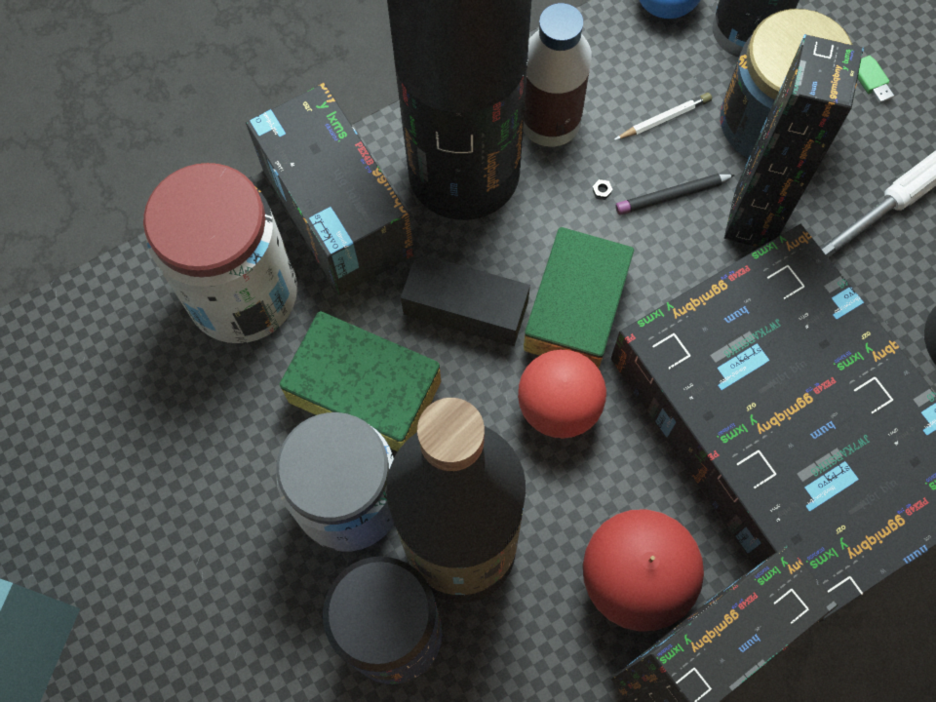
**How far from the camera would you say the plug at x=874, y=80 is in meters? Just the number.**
0.908

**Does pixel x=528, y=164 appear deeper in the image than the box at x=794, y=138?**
Yes

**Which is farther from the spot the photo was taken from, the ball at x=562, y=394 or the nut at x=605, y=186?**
nut

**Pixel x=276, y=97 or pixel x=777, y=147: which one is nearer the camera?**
pixel x=777, y=147

